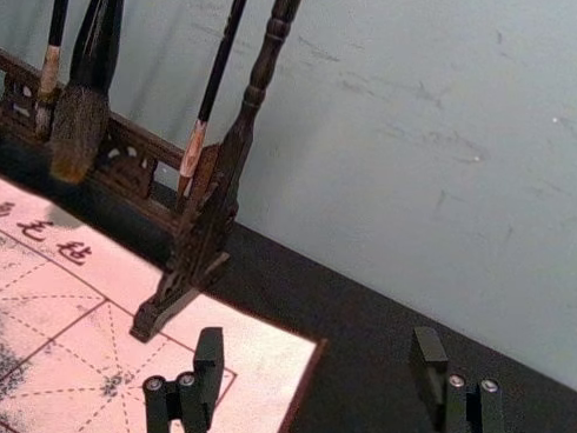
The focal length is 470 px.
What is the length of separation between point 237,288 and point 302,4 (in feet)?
0.774

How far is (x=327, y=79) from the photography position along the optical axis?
38.3cm

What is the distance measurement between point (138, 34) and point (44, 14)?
107 millimetres

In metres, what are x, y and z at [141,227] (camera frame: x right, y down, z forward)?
(-0.122, 0.009, 0.389)

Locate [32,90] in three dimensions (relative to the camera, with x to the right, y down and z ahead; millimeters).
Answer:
(-184, -91, 330)

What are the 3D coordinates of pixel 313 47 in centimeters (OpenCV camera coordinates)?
(2.1, -14.0, 37.8)

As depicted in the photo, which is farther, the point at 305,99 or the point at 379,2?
the point at 305,99

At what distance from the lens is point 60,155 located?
11.90 inches

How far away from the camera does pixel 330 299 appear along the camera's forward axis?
398 mm

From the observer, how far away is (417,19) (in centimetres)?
34.7

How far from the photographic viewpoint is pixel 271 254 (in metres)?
0.425

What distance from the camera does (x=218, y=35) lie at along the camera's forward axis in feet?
1.309

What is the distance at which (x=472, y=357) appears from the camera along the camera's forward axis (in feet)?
1.306

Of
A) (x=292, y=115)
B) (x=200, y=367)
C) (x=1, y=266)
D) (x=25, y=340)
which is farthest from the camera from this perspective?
(x=292, y=115)

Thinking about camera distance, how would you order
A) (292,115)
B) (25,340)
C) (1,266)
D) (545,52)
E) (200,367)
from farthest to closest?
1. (292,115)
2. (545,52)
3. (1,266)
4. (25,340)
5. (200,367)

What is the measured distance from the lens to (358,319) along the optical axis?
1.277 ft

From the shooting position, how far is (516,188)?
369mm

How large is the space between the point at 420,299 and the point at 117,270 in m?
0.263

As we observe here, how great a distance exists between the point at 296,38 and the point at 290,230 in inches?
6.79

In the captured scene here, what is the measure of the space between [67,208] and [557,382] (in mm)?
446

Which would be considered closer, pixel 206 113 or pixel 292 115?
pixel 206 113

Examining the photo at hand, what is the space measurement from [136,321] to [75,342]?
0.035 meters

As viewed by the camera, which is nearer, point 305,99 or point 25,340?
point 25,340
